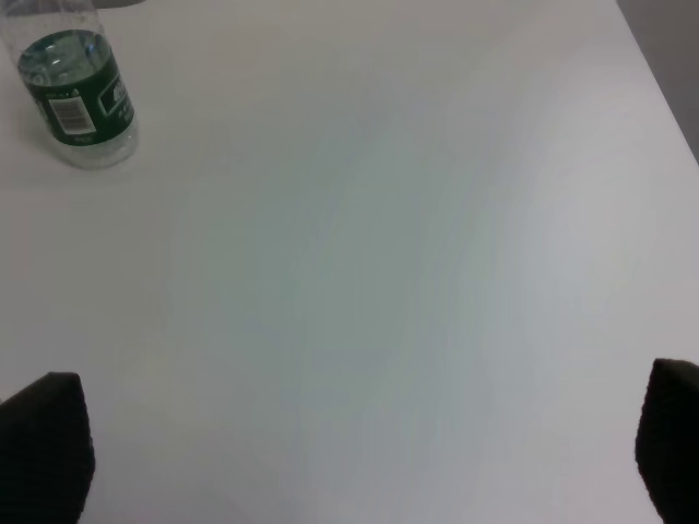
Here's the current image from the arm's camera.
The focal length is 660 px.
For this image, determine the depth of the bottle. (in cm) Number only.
40.2

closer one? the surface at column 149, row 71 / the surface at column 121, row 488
surface at column 121, row 488

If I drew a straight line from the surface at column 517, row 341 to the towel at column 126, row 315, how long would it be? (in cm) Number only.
No towel visible.

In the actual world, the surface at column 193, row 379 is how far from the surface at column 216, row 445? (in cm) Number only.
4.1

